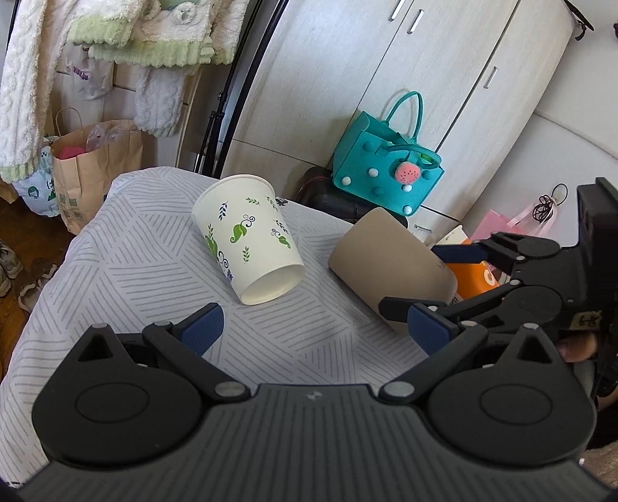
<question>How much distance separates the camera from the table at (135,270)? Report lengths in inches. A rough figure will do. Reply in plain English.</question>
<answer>From the viewpoint of this photo, the table at (135,270) is 7 in away.</answer>
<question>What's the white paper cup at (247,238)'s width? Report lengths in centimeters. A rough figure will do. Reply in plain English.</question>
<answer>Side to side, the width of the white paper cup at (247,238) is about 6 cm.</answer>
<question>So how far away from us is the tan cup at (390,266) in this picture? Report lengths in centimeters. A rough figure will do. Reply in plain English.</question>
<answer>The tan cup at (390,266) sits 23 cm from the camera.</answer>
